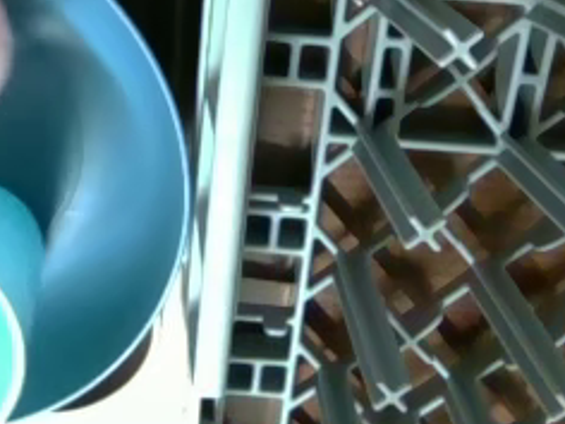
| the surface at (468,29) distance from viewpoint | 25 cm |
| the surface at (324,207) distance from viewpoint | 31 cm |
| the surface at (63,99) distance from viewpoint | 28 cm |
